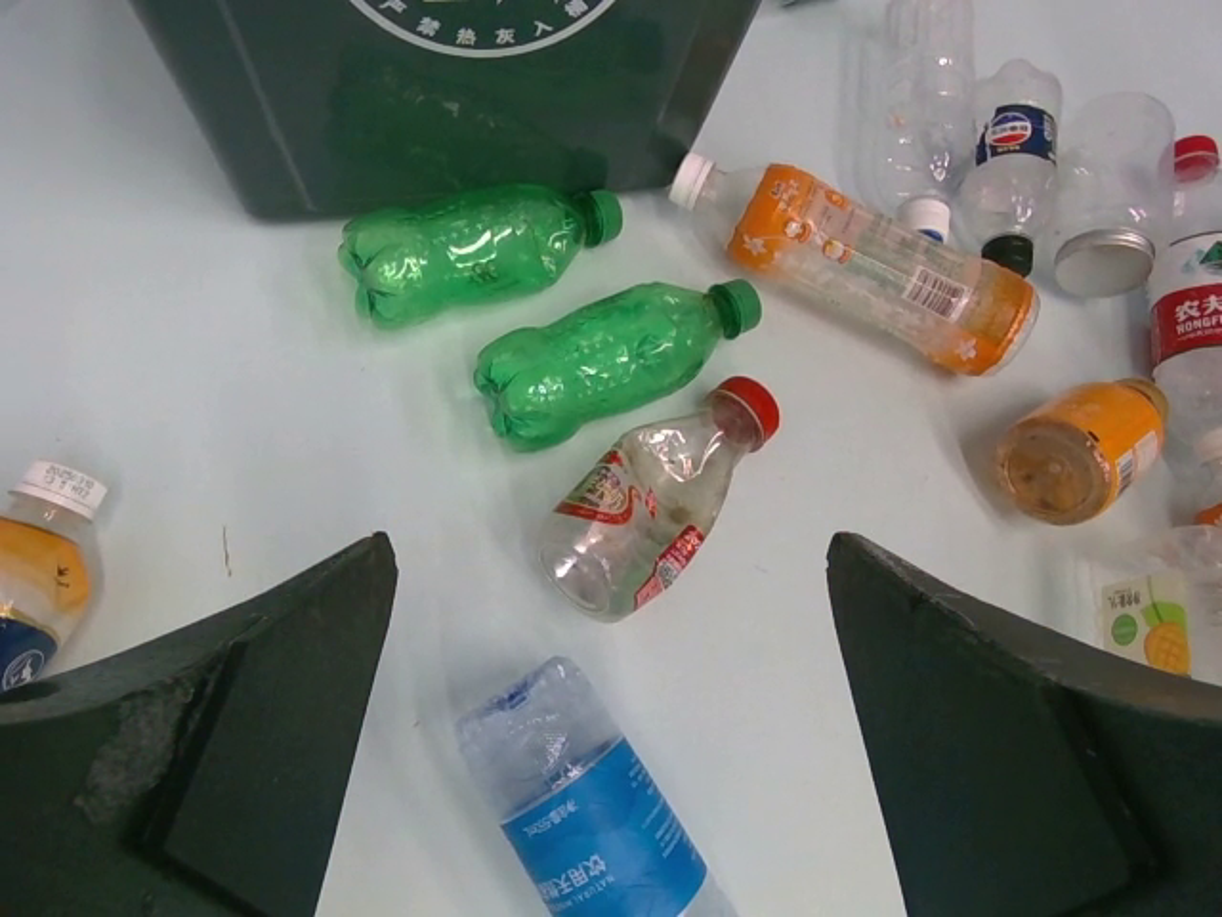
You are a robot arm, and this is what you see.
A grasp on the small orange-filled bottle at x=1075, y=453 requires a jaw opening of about 5.9 cm.
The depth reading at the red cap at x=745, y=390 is 39.7 cm.
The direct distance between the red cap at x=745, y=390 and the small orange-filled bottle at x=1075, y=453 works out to 17.5 cm.
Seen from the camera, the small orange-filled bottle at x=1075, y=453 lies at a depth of 38.6 cm.
